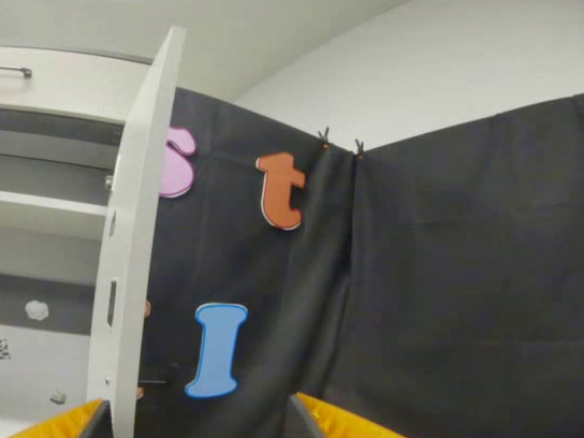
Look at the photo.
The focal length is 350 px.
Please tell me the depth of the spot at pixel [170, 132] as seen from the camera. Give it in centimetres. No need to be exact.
83 cm
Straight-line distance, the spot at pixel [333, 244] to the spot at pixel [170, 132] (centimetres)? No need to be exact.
60 cm
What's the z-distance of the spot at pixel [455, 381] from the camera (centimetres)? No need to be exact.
75 cm
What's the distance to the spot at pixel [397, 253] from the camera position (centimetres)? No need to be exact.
100 cm
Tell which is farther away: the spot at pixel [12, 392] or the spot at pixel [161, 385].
the spot at pixel [161, 385]
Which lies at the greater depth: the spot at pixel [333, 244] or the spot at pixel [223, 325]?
the spot at pixel [333, 244]
